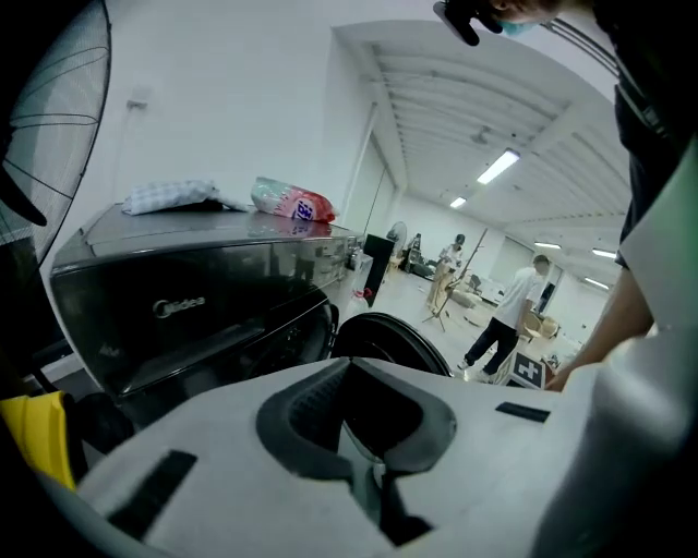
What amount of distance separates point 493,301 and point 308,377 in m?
6.04

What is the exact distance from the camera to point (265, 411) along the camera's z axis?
0.05 m

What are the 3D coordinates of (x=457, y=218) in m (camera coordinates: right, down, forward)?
(3.470, -1.901, 4.551)

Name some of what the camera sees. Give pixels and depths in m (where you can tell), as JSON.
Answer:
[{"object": "pink-and-white bag", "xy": [291, 203], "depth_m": 0.435}, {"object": "folded cloth", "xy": [168, 196]}]

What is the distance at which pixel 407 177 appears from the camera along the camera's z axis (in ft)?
13.77

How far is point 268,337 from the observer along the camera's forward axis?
22.0cm

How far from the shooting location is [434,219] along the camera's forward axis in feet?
15.82

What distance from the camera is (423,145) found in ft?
7.93

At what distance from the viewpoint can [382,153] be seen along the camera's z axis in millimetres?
2756

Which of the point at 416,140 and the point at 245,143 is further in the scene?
the point at 416,140

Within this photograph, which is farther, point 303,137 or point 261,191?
point 303,137

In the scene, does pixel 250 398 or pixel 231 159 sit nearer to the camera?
pixel 250 398

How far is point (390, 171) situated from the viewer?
11.954 feet

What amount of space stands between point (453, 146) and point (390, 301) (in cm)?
291.0

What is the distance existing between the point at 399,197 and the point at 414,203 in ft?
1.86

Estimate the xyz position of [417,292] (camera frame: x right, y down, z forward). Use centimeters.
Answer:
(152.0, 33.1, 350.6)

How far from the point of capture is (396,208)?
194.48 inches

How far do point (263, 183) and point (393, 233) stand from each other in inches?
135.97
